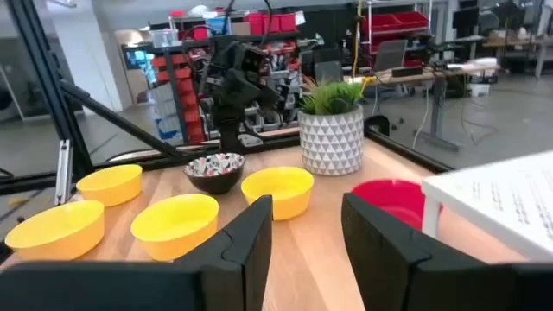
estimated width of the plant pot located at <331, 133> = 4.8 inches
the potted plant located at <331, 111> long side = 7.0 inches
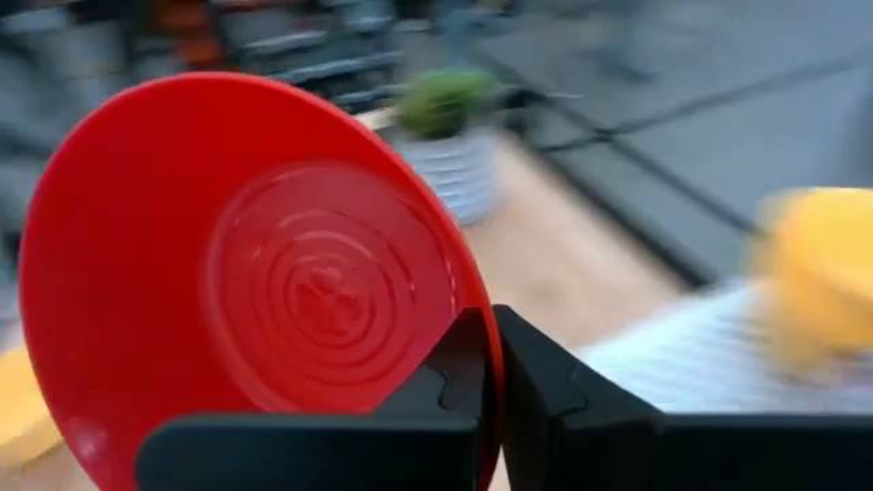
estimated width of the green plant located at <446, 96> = 4.2 inches
